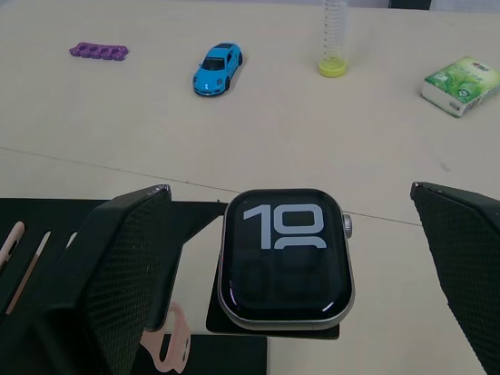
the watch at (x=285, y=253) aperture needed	3.5 cm
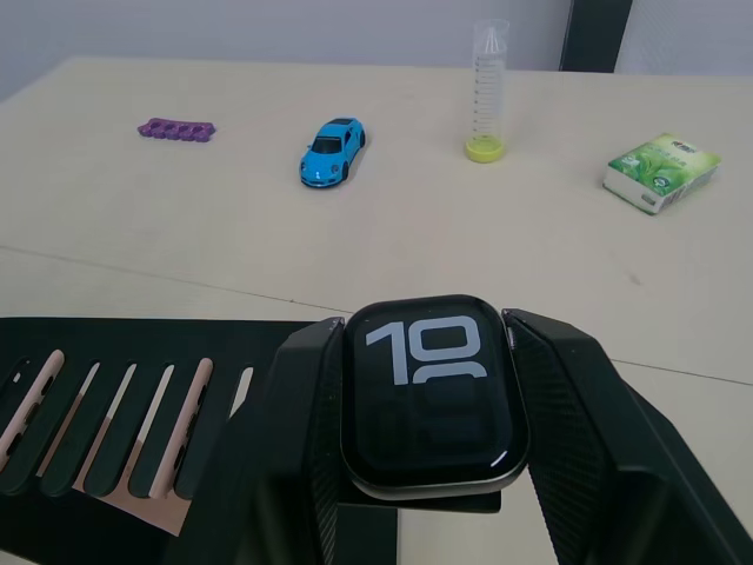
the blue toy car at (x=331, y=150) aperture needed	4.2 cm
